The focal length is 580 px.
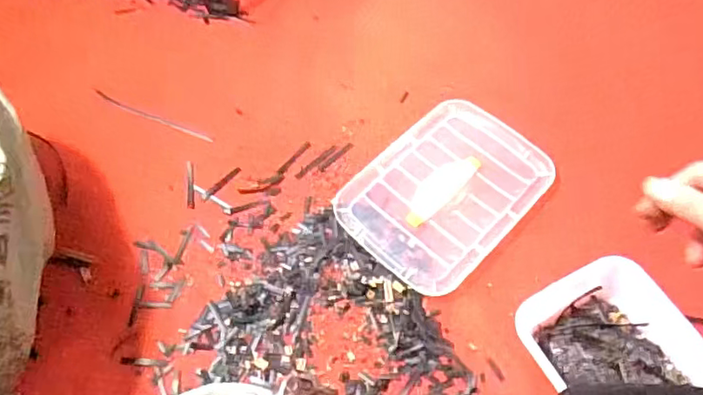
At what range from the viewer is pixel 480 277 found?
91.0 cm

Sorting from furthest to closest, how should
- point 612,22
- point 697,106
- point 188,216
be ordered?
point 612,22 > point 697,106 > point 188,216

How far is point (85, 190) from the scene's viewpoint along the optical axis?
0.968 m

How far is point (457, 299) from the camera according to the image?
89.0 centimetres

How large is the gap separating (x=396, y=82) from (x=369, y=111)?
0.329 ft

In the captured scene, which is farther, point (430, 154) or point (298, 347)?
point (430, 154)

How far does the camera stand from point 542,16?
1.311m

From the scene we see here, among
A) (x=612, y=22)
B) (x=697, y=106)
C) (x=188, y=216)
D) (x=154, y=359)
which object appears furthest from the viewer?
(x=612, y=22)

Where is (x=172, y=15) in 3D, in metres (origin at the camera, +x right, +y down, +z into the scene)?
(-0.369, -0.377, 1.205)

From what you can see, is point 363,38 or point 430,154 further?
point 363,38

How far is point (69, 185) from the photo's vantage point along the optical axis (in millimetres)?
969

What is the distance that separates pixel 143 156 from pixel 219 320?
344 millimetres

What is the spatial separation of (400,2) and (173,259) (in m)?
0.757

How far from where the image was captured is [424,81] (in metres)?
1.167

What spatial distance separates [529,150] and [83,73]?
84.8 cm

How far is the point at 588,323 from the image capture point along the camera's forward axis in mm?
866

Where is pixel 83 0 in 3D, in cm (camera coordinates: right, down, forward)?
(-56.3, -41.5, 122.7)

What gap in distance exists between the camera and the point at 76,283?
2.856 feet

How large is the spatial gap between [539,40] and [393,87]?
0.379 meters

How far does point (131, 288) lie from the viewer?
886mm

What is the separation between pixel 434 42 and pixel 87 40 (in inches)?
28.43

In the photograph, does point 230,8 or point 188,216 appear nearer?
point 188,216

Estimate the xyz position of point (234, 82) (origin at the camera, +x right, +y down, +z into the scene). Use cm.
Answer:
(-22.4, -22.1, 111.8)
